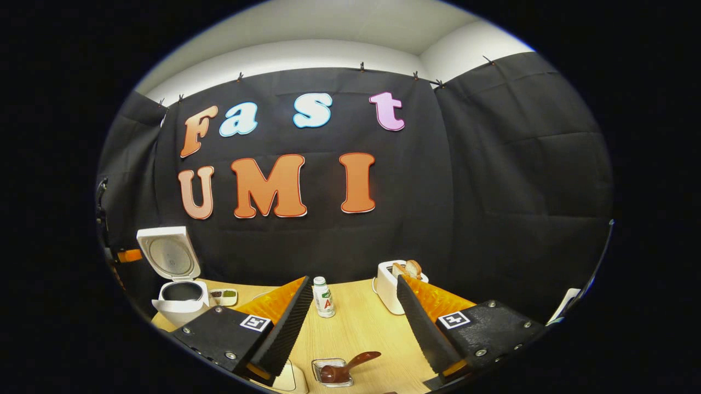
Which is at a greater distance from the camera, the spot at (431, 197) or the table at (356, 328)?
spot at (431, 197)
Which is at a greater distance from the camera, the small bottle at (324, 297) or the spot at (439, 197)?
spot at (439, 197)
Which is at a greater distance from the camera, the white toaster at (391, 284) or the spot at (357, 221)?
spot at (357, 221)
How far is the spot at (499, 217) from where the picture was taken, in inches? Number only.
22.7
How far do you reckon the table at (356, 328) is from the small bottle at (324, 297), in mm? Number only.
164
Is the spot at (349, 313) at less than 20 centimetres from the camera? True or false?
False
